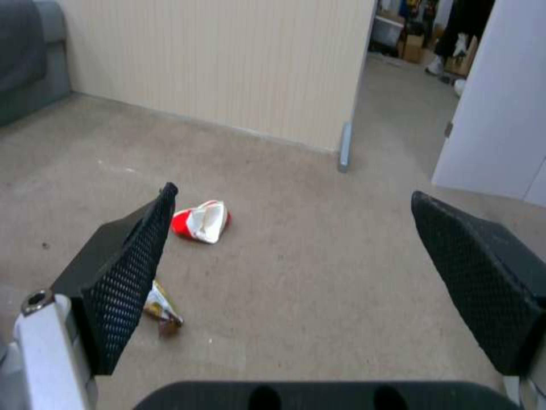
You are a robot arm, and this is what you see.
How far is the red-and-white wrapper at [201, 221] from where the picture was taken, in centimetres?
71.4 centimetres

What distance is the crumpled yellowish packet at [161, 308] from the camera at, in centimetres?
53.6 centimetres

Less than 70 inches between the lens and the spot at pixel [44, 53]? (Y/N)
Y

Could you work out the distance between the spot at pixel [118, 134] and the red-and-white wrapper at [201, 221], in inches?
23.0 inches

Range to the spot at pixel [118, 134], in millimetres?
1060 millimetres

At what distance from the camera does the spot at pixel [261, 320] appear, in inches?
22.8 inches

